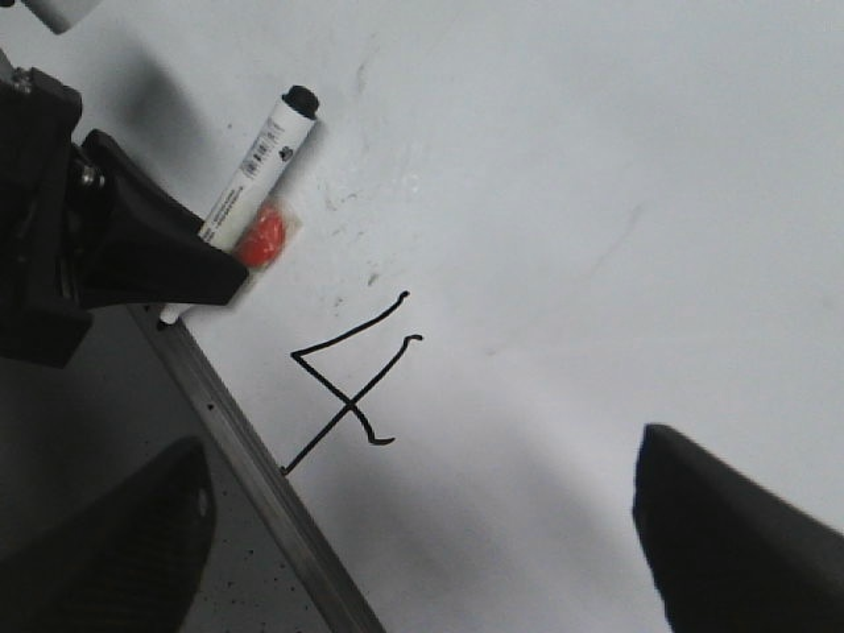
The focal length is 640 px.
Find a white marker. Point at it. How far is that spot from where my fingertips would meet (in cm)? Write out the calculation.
Where the fingertips would meet: at (430, 478), depth ≈ 11.7 cm
White marker: at (292, 119), depth ≈ 25.6 cm
Ahead = object depth - fingertip depth = 25.6 - 11.7 = 13.9 cm
Right of the fingertips ≈ -5.4 cm
Down from the fingertips ≈ -10.4 cm
Distance = sqrt(ahead^2 + right^2 + down^2) = sqrt(13.9^2 + (-5.4)^2 + (-10.4)^2) = 18.2 cm
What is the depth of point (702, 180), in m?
0.220
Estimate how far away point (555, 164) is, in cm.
24.0
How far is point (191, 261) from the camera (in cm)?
26.1
